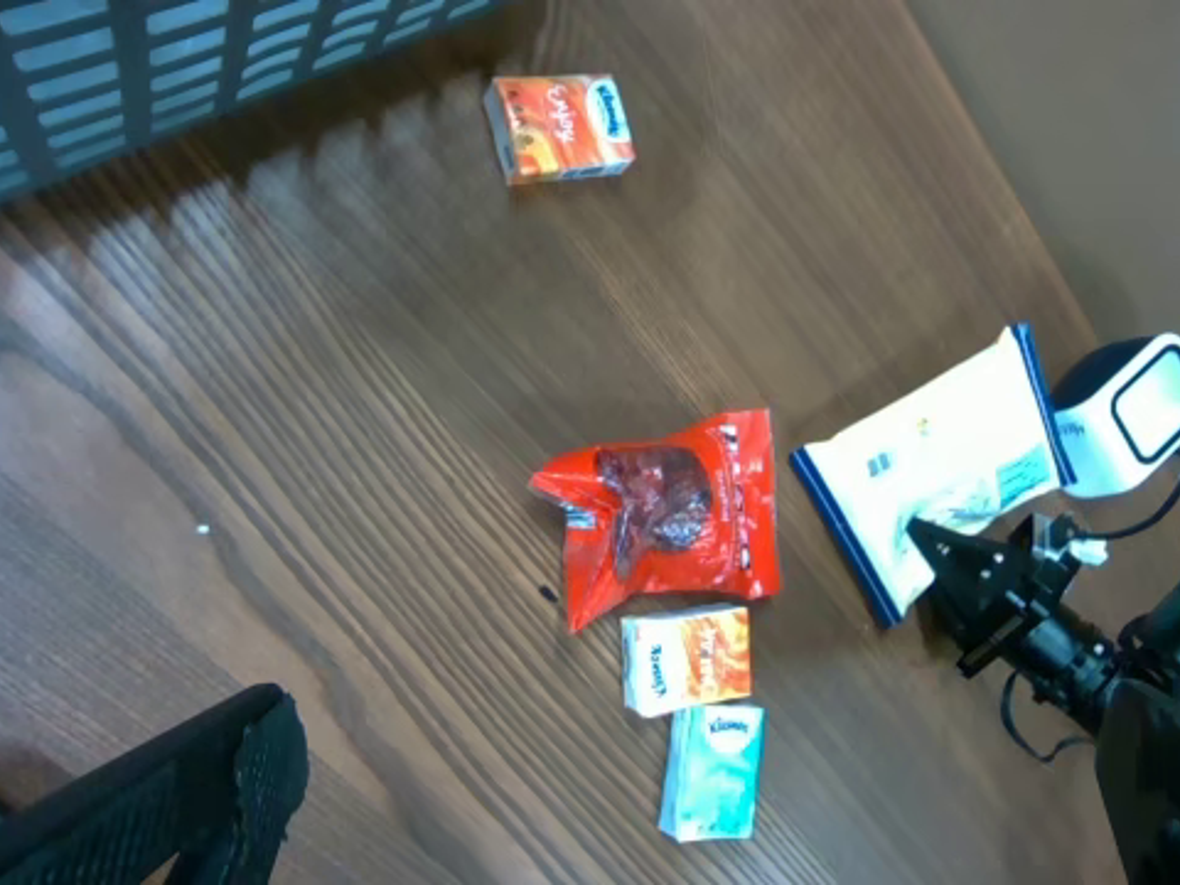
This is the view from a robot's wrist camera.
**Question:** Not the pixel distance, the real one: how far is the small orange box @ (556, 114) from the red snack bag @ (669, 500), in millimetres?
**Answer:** 220 millimetres

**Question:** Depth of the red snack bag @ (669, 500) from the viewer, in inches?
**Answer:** 16.8 inches

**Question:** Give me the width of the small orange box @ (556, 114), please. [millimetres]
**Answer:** 74 millimetres

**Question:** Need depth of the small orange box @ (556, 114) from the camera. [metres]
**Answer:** 0.436 metres

